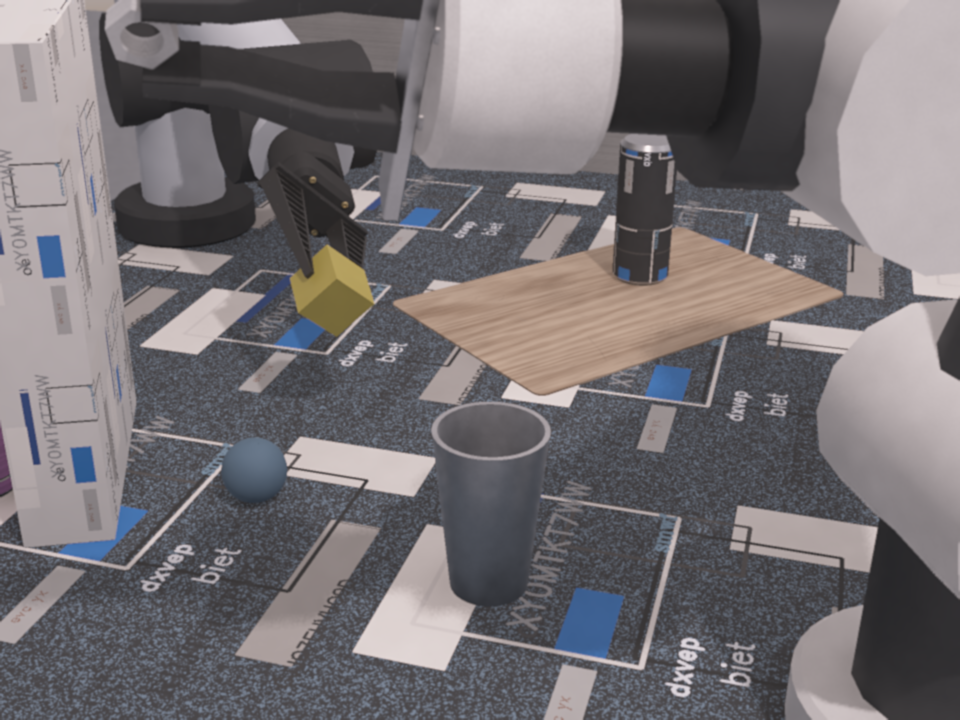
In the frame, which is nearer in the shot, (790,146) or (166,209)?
(790,146)

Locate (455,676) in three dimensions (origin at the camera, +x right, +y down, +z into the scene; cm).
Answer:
(-1.3, 16.9, 65.1)

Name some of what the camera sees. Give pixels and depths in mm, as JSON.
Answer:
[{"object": "block", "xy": [332, 292], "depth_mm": 824}, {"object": "cup", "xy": [490, 496], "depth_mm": 663}]

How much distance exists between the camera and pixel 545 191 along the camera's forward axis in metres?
1.394

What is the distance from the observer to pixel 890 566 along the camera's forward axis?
55.2cm

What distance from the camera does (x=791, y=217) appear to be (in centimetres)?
132.2

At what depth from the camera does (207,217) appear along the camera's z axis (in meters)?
1.212

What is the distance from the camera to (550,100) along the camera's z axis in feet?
1.221

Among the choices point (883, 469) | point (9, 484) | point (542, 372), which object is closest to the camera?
point (883, 469)

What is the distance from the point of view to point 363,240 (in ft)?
3.100

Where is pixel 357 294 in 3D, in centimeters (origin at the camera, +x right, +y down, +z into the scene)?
(-8.4, -4.5, 83.1)

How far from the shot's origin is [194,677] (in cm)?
64.8

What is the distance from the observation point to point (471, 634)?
0.682m

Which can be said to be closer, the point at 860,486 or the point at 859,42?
the point at 859,42

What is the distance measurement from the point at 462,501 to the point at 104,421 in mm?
240

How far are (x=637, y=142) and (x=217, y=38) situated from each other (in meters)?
0.378

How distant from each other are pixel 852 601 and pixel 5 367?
51.0 centimetres

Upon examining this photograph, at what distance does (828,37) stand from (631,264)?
74.6cm
